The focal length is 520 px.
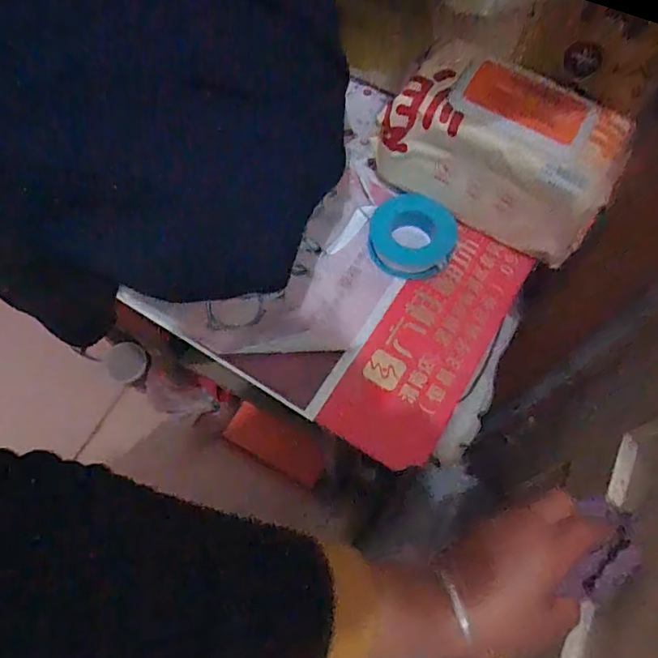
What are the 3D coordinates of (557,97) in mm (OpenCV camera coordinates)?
(157, -159, 359)

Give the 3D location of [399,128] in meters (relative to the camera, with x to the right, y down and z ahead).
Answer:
(0.050, -0.144, 0.376)

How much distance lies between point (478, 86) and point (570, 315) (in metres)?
0.292

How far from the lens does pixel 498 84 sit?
35.8 centimetres

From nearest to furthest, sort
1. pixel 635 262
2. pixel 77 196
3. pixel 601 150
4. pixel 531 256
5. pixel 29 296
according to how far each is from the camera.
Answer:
pixel 77 196 < pixel 601 150 < pixel 531 256 < pixel 29 296 < pixel 635 262

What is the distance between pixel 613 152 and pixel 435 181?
119mm

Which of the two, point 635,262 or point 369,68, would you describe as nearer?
point 369,68

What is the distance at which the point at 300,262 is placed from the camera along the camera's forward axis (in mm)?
402

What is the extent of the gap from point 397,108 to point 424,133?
0.025 meters

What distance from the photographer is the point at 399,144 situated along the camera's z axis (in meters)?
0.382

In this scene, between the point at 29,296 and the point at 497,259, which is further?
the point at 29,296

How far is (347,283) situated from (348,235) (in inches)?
1.57

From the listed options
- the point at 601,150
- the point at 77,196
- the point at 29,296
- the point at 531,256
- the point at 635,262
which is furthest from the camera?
the point at 635,262

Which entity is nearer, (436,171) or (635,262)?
(436,171)

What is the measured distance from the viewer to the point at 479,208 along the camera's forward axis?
1.297 feet

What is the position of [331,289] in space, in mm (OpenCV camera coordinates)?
(2, -30, 401)

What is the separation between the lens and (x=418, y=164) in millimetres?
384

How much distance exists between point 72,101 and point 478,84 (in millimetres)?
268

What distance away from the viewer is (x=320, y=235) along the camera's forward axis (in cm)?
41.0

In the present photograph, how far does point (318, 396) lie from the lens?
0.356 m

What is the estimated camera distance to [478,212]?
15.67 inches

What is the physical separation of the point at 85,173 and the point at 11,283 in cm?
23.0

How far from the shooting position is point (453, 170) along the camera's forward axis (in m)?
0.380
